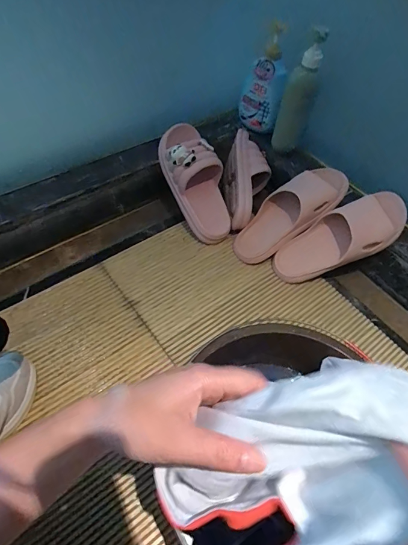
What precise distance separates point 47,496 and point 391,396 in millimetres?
230

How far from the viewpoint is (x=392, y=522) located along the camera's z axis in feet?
0.545

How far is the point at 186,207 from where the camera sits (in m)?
0.733

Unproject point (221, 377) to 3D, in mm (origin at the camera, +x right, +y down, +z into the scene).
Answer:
(13, 74, 254)

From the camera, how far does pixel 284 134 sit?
75.2 cm

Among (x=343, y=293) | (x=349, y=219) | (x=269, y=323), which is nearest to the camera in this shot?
(x=269, y=323)

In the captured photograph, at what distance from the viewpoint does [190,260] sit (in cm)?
71.3

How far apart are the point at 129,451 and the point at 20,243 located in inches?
21.78

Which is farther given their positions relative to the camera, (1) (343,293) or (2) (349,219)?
(1) (343,293)

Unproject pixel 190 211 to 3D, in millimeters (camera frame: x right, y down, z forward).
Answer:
(-28, -124, 735)

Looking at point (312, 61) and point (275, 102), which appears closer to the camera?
point (312, 61)

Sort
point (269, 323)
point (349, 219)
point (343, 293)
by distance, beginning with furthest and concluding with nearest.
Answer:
point (343, 293) → point (349, 219) → point (269, 323)

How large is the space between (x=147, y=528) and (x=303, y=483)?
333 millimetres

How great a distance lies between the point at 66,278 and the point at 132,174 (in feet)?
0.797

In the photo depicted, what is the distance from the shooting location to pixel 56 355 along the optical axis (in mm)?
584

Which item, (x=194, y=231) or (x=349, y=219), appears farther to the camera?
(x=194, y=231)

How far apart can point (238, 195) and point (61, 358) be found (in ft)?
1.494

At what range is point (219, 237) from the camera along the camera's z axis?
0.743 meters

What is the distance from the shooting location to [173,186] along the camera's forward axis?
0.731 meters

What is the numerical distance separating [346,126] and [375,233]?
0.243m

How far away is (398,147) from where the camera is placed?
2.332 feet

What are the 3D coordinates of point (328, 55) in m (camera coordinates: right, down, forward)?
(0.225, -0.392, 0.650)

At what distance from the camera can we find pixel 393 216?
63.5 cm
